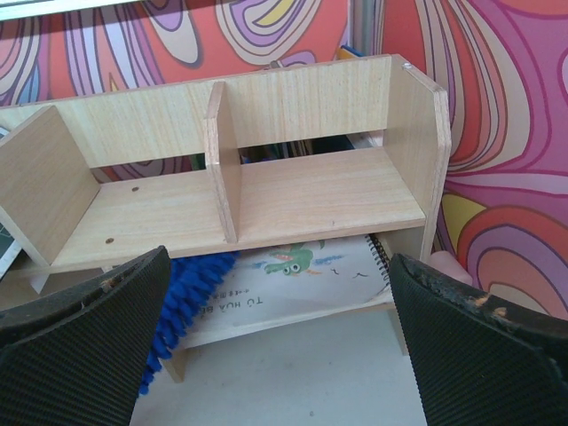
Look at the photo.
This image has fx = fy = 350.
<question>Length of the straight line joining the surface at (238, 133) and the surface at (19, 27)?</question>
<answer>around 17.7 in</answer>
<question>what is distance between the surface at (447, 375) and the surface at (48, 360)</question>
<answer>around 3.9 in</answer>
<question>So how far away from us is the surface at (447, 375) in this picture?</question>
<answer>around 3.8 in</answer>
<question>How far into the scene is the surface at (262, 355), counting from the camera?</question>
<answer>around 20.2 in</answer>
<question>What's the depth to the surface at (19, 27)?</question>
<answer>around 22.0 in</answer>
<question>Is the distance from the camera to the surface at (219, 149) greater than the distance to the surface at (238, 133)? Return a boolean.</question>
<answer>false</answer>
